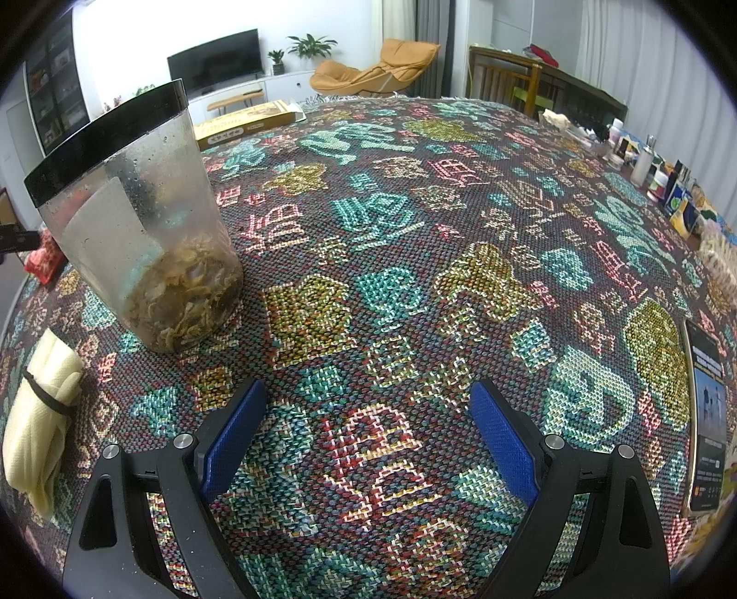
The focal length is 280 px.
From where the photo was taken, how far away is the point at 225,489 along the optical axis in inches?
2.49

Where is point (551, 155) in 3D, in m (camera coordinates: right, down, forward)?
(0.253, -0.203, 0.285)

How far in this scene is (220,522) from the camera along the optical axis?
0.253ft

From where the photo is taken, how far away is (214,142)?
1.013 feet

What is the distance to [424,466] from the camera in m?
0.094

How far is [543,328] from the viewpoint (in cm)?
12.2

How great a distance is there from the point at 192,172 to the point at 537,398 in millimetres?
184

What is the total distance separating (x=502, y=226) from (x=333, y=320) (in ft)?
0.454

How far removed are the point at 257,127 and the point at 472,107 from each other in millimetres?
389

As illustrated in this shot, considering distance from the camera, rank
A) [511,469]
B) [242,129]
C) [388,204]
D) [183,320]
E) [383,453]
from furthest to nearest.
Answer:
1. [242,129]
2. [388,204]
3. [183,320]
4. [383,453]
5. [511,469]

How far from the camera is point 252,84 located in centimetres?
172.7

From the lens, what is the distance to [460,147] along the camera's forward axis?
0.272 metres

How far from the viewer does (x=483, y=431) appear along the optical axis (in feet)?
0.302

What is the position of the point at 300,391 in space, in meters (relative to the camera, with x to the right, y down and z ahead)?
(-0.027, 0.036, 0.115)

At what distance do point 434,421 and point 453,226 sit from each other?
126 mm

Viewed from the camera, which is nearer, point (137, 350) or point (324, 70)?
point (137, 350)

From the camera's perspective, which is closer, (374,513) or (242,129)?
(374,513)

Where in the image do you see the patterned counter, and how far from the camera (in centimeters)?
(413, 238), 17.0 centimeters

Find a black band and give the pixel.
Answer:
(49, 398)
